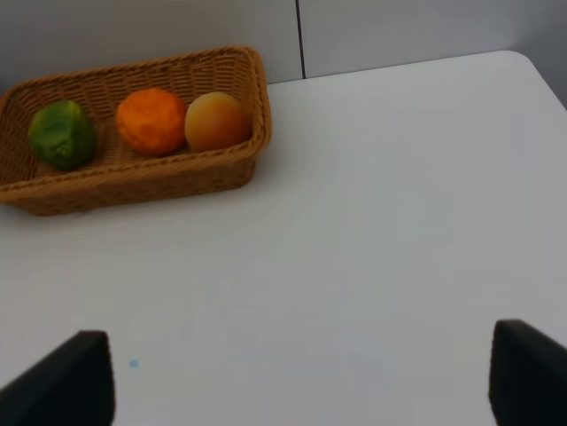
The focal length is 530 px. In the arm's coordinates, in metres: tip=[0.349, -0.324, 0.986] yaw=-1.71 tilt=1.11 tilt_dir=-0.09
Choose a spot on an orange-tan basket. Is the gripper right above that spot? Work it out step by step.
Orange-tan basket: pixel (133, 190)
Where the gripper would land: below the picture
Error right in the picture ≈ -0.174 m
Error up in the picture ≈ 0.312 m
Picture right, in the arm's axes = (cos(yaw), sin(yaw)) = (cos(-1.71), sin(-1.71)) = (-0.139, -0.990)
Picture up, in the arm's axes = (-sin(yaw), cos(yaw)) = (0.990, -0.139)
Move = error right × picture right + error up × picture up = -0.174 × (-0.139, -0.990) + 0.312 × (0.990, -0.139) = (0.333, 0.129) m
Goal = tip + move = (0.349, -0.324) + (0.333, 0.129) = (0.682, -0.195) m
Distance to move = √(0.333² + 0.129²) = 0.357 m
Lined up (within 0.02 m)? 0.357 ≥ 0.02, so no
